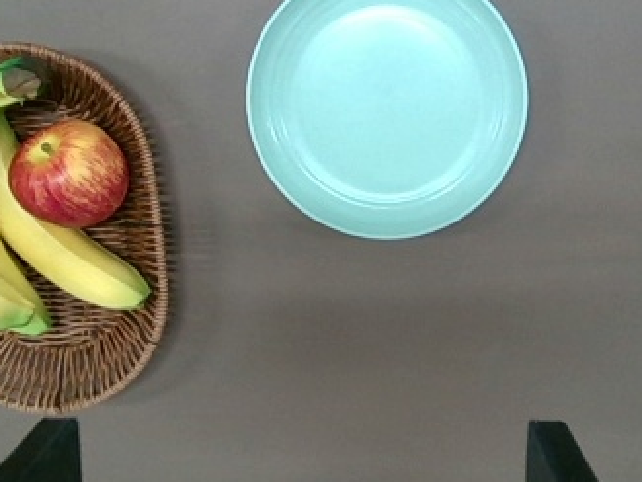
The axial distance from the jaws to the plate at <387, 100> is 391 mm.
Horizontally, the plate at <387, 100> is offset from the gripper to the right.
